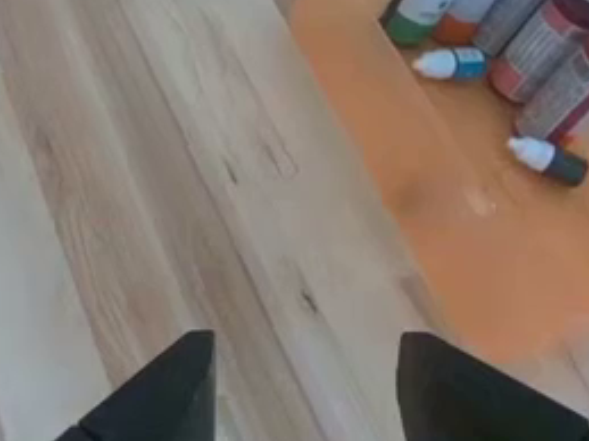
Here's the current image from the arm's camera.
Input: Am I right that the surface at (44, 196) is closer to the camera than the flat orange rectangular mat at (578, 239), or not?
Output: yes
